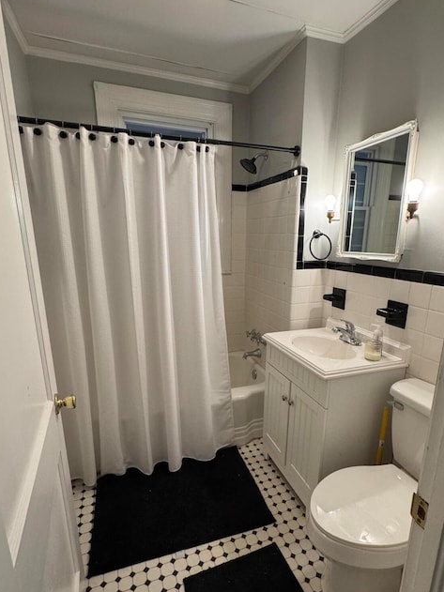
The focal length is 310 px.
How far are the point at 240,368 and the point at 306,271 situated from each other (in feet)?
3.65

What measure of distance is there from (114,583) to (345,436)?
1.17m

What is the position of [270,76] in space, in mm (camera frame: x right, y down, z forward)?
(342, -1488, 2242)

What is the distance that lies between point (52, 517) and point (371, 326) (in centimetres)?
154

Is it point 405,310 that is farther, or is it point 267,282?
point 267,282

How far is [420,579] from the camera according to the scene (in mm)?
522

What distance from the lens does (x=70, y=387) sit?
5.64 feet

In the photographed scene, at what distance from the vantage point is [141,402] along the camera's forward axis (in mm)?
1785

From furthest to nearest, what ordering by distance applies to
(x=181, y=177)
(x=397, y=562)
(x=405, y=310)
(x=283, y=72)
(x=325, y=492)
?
(x=283, y=72) > (x=181, y=177) > (x=405, y=310) > (x=325, y=492) > (x=397, y=562)

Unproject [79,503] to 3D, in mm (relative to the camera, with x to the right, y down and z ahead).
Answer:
(-767, 1128, 1639)

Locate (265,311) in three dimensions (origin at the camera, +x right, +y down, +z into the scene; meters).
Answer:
(0.33, 0.13, 2.33)

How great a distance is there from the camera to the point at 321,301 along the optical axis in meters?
2.03

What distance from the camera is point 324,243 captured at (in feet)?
6.44

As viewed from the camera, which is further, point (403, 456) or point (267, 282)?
point (267, 282)

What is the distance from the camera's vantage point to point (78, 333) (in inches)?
66.2

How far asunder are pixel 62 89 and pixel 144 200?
1.13 metres

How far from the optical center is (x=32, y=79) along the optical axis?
2.12 metres

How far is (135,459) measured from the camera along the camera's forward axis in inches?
73.1

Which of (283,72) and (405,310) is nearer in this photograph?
(405,310)

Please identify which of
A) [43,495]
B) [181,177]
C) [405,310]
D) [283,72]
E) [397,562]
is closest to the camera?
[43,495]

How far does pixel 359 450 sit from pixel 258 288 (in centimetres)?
133

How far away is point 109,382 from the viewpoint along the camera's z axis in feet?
5.68

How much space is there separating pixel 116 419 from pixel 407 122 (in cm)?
213
